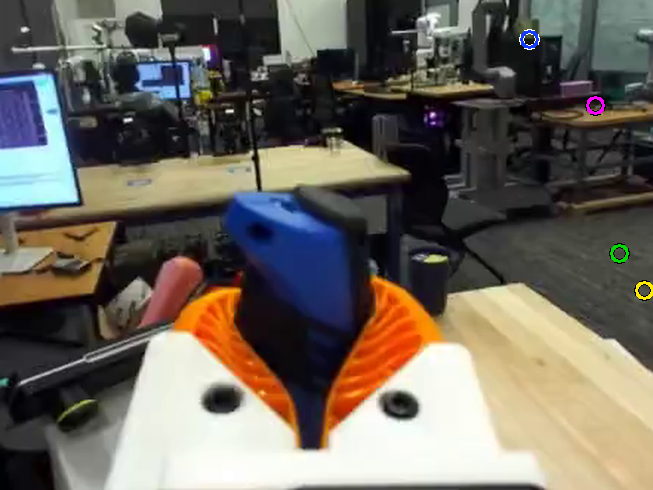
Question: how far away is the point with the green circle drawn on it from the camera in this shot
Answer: 3.32 m

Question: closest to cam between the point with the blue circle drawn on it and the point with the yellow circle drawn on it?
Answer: the point with the yellow circle drawn on it

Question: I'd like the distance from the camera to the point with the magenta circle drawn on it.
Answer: 4.46 m

